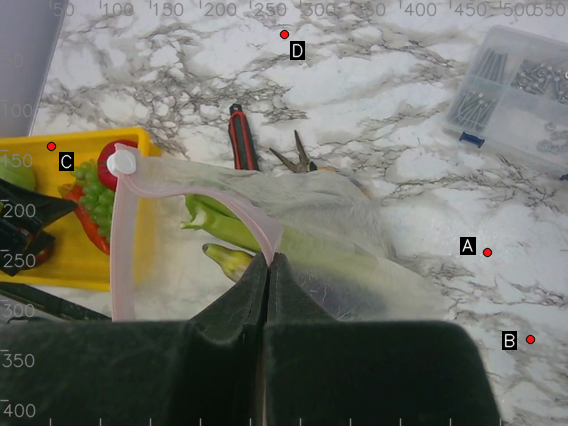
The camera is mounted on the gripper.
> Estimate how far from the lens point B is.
15.8 in
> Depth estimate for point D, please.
21.3 in
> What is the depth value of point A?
16.7 in
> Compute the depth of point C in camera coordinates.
23.8 in
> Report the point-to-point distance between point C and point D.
17.5 in
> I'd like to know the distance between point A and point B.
4.3 in
